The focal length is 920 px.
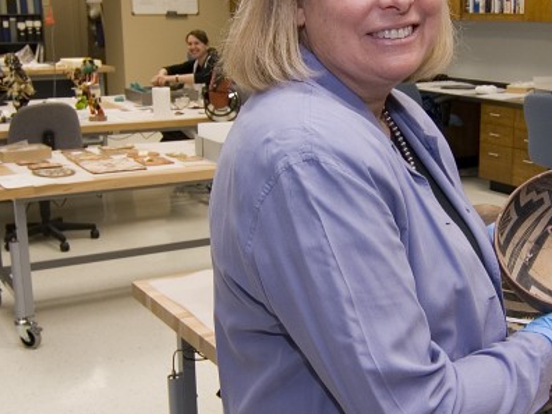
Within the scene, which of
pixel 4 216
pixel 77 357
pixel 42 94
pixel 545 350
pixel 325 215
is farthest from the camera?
pixel 42 94

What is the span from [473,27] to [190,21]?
452 cm

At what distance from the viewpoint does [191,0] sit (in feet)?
36.7

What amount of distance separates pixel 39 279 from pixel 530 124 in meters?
2.84

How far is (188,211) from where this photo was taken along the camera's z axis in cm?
622

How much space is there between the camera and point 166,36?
11156mm

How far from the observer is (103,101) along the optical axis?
21.0ft

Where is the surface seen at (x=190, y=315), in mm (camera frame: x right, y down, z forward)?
(-184, 241, 2069)

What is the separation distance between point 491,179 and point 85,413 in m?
4.24

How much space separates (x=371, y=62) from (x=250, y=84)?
140 mm

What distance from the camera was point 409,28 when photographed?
1.03 meters

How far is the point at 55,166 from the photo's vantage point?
4.16 m

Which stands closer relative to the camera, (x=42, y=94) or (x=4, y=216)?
(x=4, y=216)

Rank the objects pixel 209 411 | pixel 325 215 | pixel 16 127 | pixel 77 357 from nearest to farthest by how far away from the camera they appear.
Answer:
1. pixel 325 215
2. pixel 209 411
3. pixel 77 357
4. pixel 16 127

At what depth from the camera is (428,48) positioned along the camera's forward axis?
42.4 inches

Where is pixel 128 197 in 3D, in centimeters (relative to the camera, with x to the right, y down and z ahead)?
(-102, -7, 672)

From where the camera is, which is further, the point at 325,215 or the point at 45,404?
the point at 45,404

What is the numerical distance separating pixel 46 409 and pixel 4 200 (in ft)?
2.97

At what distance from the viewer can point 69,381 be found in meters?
3.52

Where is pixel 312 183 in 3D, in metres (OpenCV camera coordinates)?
(0.04, -0.02, 0.88)

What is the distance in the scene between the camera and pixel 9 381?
354cm

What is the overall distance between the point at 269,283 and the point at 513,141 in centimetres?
573

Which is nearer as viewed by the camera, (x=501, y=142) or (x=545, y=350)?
(x=545, y=350)
